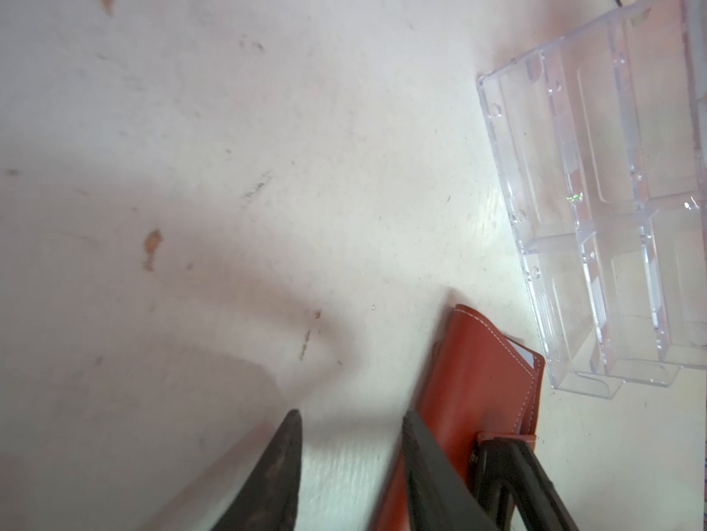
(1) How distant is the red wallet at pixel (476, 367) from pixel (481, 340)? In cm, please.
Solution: 1.2 cm
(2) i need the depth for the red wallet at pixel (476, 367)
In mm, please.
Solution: 140 mm
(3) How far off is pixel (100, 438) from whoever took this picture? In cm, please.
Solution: 7.8 cm
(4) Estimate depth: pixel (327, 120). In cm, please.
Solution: 11.2 cm
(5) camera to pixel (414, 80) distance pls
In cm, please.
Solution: 13.7 cm
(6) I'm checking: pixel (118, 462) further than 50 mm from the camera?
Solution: Yes
